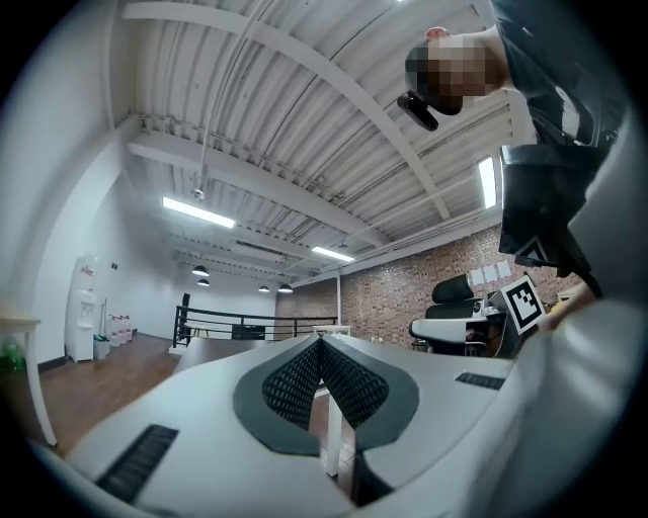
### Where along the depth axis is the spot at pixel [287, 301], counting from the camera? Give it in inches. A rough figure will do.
308 inches

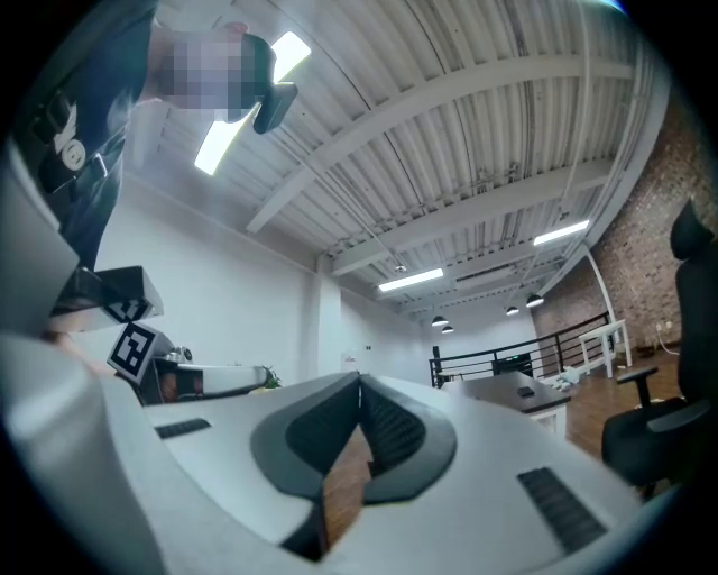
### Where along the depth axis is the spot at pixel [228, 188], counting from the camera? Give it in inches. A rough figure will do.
69 inches

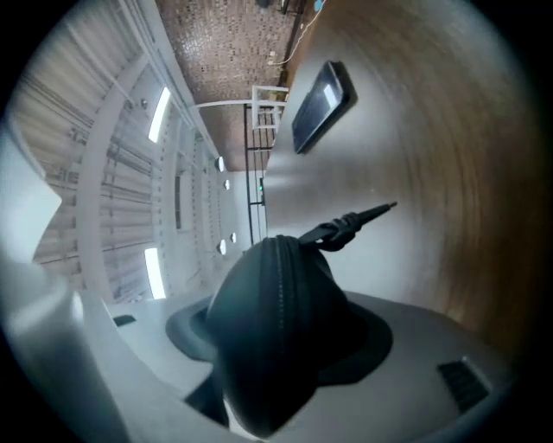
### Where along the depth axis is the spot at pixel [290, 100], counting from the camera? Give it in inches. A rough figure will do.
11 inches

